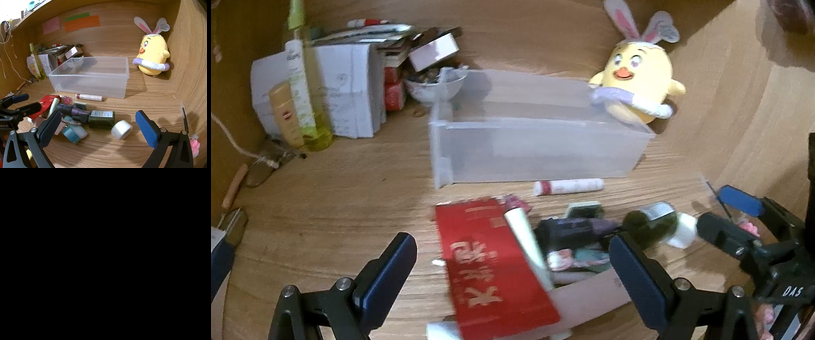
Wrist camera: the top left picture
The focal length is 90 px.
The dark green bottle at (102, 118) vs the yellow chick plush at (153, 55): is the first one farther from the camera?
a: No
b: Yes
a
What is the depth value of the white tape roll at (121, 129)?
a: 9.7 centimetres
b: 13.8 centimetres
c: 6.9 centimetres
b
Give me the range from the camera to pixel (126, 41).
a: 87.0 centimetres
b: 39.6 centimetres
b
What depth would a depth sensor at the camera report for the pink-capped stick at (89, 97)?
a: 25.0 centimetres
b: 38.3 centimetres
a
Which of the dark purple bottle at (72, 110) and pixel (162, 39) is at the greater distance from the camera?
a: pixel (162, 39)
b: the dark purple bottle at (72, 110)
a
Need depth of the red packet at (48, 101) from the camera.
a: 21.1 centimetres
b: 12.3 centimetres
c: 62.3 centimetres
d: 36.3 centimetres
a
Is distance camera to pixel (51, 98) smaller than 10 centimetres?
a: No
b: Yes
a
